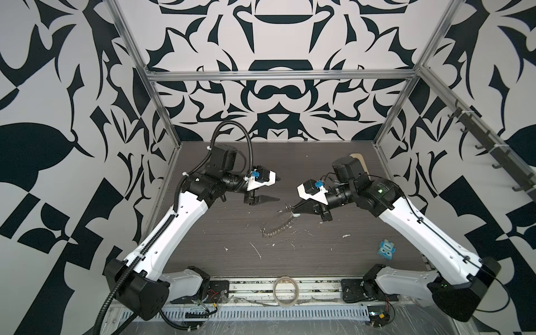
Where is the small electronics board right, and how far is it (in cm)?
(375, 312), 73.4 cm
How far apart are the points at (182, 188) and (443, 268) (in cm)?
57.7
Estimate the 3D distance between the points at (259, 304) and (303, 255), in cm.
23.8
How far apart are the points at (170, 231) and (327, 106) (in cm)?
94.6
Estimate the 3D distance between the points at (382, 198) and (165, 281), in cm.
51.8
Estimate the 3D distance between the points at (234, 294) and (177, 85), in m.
0.924
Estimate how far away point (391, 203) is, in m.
0.471
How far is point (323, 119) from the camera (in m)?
1.163
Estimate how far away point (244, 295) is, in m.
0.746
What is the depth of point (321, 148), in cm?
124.6
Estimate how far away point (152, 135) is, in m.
1.038
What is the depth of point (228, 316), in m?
0.711
